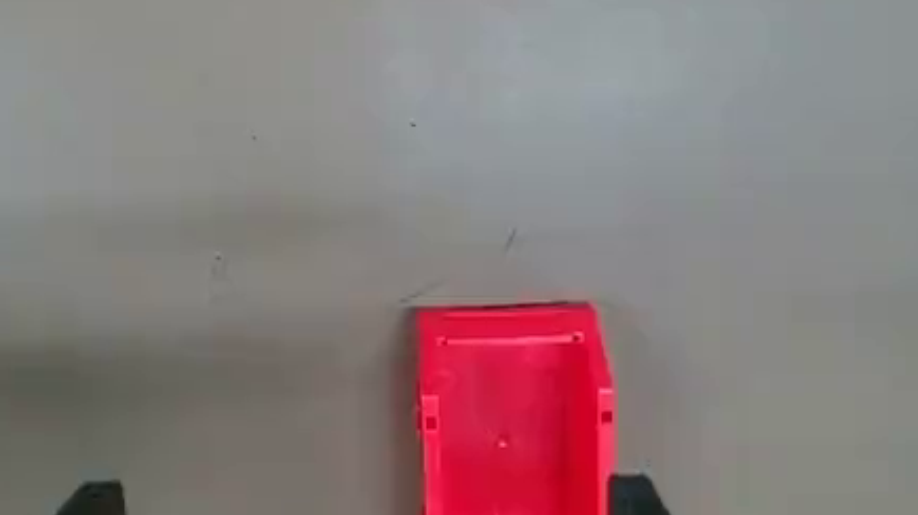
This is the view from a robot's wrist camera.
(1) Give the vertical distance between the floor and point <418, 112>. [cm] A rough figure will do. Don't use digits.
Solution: Zero centimetres
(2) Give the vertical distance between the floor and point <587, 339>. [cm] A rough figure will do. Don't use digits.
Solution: Five centimetres
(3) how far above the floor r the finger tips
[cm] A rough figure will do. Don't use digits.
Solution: Thirty-eight centimetres
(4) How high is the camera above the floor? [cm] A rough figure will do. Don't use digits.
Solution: Fifty-three centimetres
